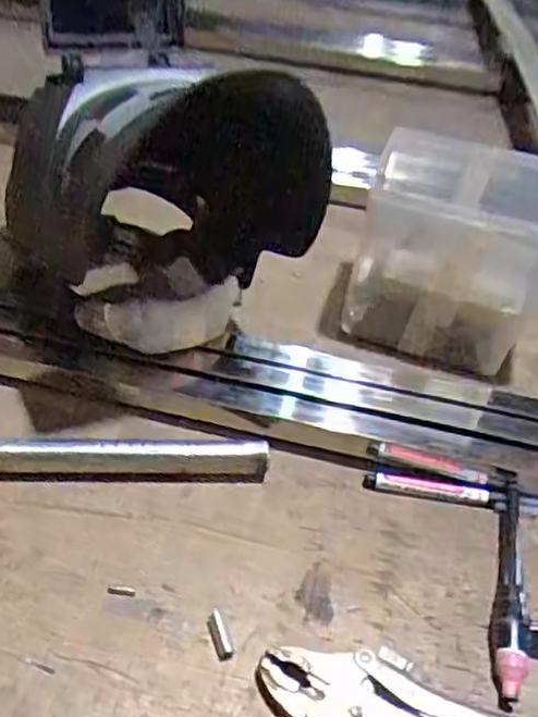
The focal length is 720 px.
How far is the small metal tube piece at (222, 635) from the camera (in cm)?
47.9
